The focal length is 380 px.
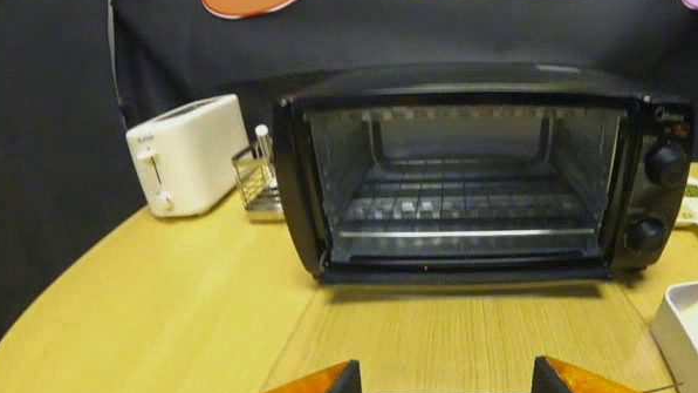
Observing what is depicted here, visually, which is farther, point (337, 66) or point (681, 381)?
point (337, 66)

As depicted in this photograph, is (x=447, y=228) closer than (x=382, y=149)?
Yes

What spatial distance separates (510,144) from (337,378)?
0.412 m

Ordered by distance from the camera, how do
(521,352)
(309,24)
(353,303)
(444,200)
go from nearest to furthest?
(521,352), (353,303), (444,200), (309,24)

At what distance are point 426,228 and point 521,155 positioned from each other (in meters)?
0.206

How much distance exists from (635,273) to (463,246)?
171 mm

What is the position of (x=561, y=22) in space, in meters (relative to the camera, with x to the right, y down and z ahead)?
(0.346, -0.357, 0.512)

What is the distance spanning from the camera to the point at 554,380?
0.334ft

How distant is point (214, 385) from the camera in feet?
0.799

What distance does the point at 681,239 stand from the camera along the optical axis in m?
0.285

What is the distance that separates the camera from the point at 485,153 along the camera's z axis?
45.6 cm

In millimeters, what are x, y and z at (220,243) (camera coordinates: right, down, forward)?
(-162, 63, 444)

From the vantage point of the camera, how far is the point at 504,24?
0.541 meters

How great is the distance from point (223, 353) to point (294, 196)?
0.160m

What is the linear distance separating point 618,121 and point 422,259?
20.1 centimetres

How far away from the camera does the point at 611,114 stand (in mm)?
208

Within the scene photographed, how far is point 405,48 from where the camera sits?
1.969ft

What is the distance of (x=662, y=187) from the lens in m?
0.205

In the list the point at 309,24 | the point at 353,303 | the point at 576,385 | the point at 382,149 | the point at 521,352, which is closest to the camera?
the point at 576,385

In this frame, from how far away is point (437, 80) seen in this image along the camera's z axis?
0.263m

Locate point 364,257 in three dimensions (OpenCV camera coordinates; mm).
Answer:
(12, 59, 317)

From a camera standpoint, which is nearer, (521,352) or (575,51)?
(521,352)

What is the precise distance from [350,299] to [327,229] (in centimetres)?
7.3
